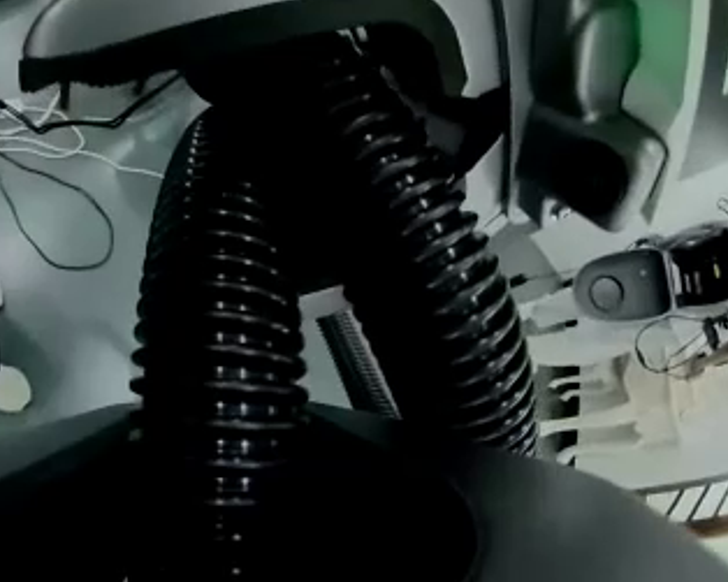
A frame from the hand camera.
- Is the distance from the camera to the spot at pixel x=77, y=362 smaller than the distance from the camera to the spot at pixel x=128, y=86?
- yes
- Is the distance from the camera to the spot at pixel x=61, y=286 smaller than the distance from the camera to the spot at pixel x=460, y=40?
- no
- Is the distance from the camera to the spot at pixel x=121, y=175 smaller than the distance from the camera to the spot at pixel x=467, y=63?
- no
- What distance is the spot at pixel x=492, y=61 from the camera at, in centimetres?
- 9.5 cm
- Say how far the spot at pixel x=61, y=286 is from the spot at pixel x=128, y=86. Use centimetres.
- 81.0 cm
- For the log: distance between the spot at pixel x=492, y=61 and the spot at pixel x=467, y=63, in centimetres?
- 1.0 cm
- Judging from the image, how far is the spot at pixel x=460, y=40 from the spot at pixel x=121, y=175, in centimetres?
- 112.4 cm
